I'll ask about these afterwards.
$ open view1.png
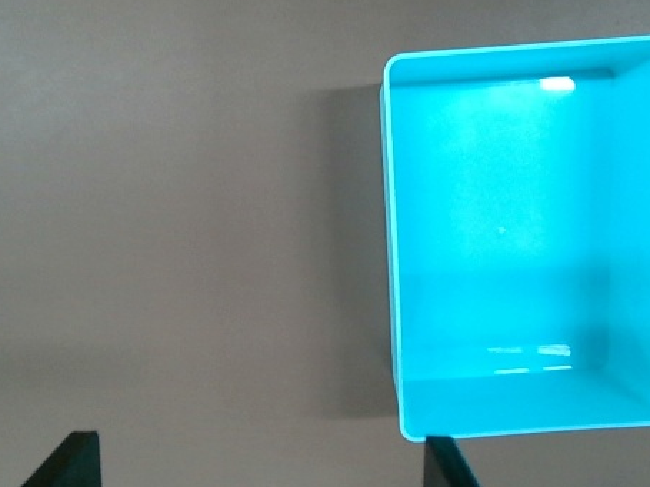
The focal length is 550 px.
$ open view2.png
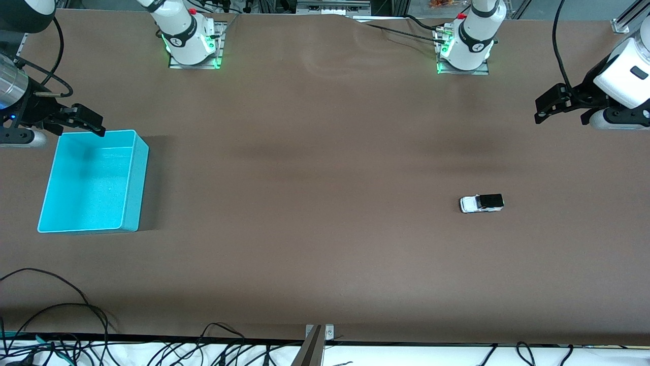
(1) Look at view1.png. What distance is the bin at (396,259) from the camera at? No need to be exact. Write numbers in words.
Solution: Forty-six centimetres.
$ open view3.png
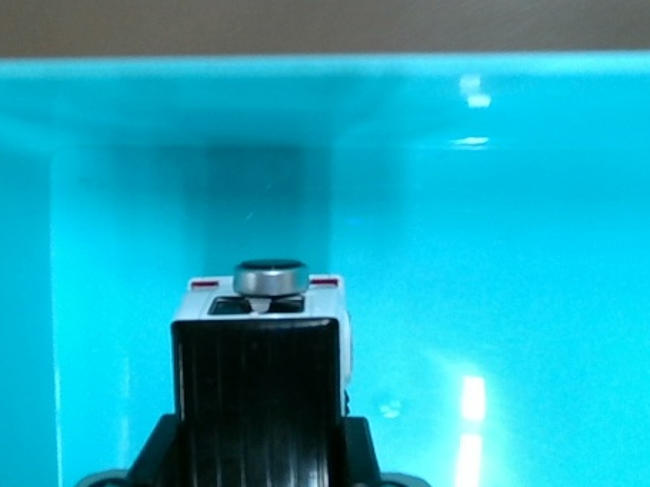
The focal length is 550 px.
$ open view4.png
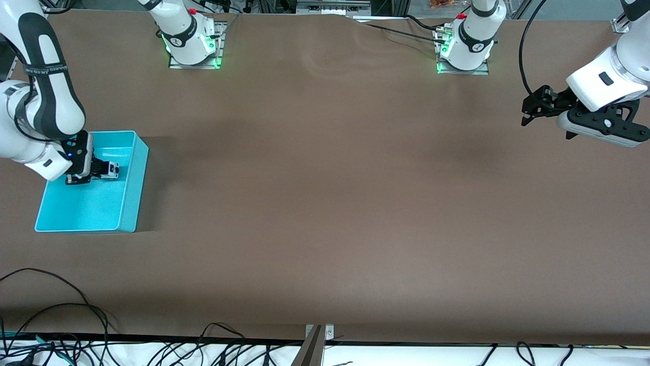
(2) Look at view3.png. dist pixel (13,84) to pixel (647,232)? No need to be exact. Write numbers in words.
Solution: Twenty-three centimetres.
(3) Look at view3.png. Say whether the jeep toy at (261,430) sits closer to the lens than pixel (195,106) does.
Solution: Yep.
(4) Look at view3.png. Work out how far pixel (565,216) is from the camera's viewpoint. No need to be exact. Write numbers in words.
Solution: Twenty-three centimetres.
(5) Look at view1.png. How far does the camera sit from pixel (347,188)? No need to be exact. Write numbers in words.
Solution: Fifty-four centimetres.
